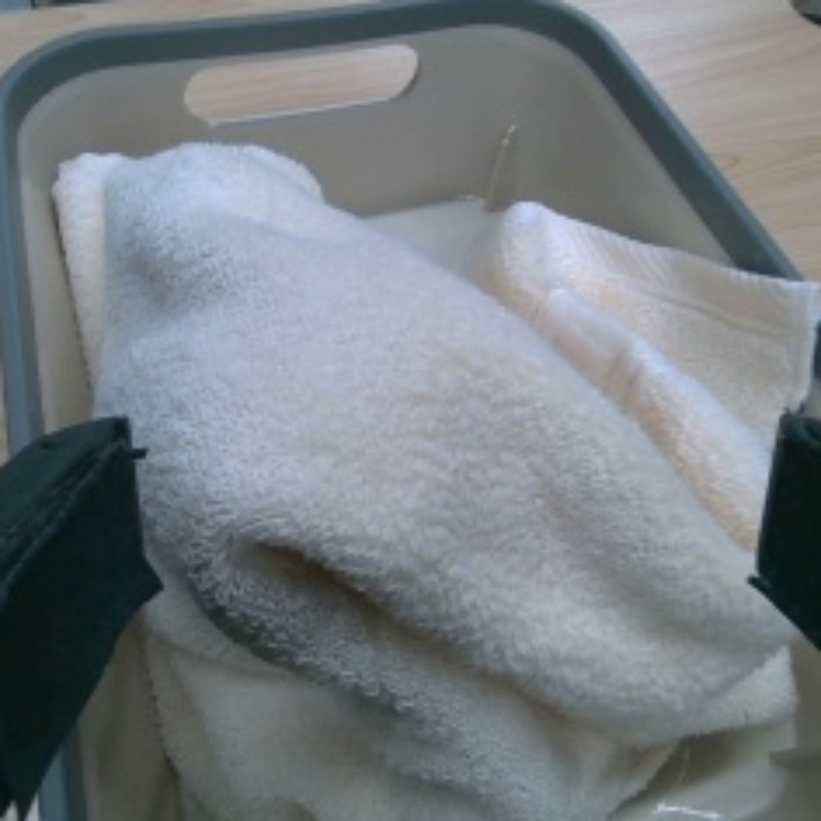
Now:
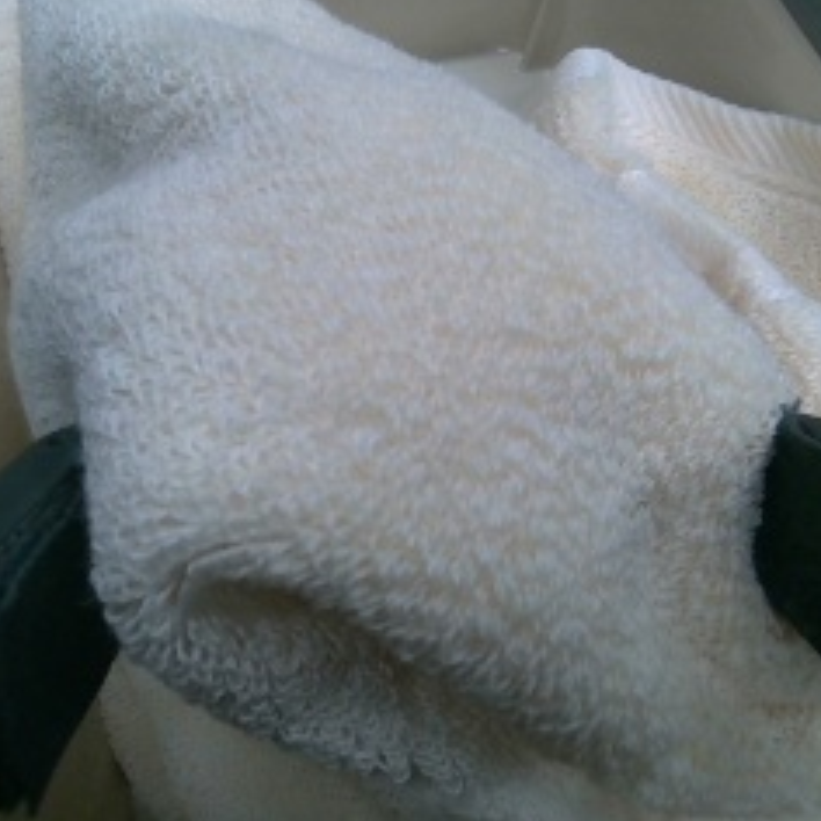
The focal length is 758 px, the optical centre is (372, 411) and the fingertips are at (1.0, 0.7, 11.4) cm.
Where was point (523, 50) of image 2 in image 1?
[485, 197]
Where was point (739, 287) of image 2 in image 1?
[636, 365]
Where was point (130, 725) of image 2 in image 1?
[181, 723]
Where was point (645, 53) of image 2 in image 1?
[574, 203]
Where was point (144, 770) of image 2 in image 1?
[193, 761]
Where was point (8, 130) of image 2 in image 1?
[91, 274]
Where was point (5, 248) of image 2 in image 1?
[88, 361]
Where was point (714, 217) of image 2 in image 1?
[620, 321]
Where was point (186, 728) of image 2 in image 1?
[229, 710]
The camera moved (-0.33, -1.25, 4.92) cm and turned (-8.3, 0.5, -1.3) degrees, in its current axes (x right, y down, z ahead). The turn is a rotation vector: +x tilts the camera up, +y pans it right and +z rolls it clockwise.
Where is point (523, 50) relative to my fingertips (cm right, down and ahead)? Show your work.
Same point in image 1: (485, 197)
Lens distortion: small
With the camera's turn undone = (485, 197) rotated by (8.3, -0.5, 1.3) degrees = (490, 76)
Shift in x = 490 - 523 = -33 px
Pixels from centre = 490 - 372 = 118 px
Depth = (focal length * move right - pixels from centre * move ahead) / shift = (758 * (-0.33) - 118 * 4.92) / (-33) = (-250.14 - 580.56) / (-33) = -830.7 / (-33) = 25.2 cm
Right of the camera = (x - centre x) * depth / focal length = (523 - 372) * 25.2 / 758 = 5.0 cm
Down from the camera = (y - centre y) * depth / focal length = (50 - 411) * 25.2 / 758 = -12.0 cm
Offset = (right, down, depth) - fingertips = (5.0, -12.0, 25.2) - (1.0, 0.7, 11.4) = (4.0, -12.7, 13.8) cm
Would closing now pinch that exact spot? no
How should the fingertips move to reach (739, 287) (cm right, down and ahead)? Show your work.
Same point in image 1: (636, 365)
Lens distortion: small
With the camera's turn undone = (636, 365) rotated by (8.3, -0.5, 1.3) degrees = (636, 259)
Shift in x = 636 - 739 = -103 px
Pixels from centre = 636 - 372 = 264 px
Depth = (focal length * move right - pixels from centre * move ahead) / shift = (758 * (-0.33) - 264 * 4.92) / (-103) = (-250.14 - 1298.88) / (-103) = -1549.02 / (-103) = 15.0 cm
Right of the camera = (x - centre x) * depth / focal length = (739 - 372) * 15.0 / 758 = 7.3 cm
Down from the camera = (y - centre y) * depth / focal length = (287 - 411) * 15.0 / 758 = -2.5 cm
Offset = (right, down, depth) - fingertips = (7.3, -2.5, 15.0) - (1.0, 0.7, 11.4) = (6.3, -3.2, 3.6) cm
Would closing now pinch that exact spot? no
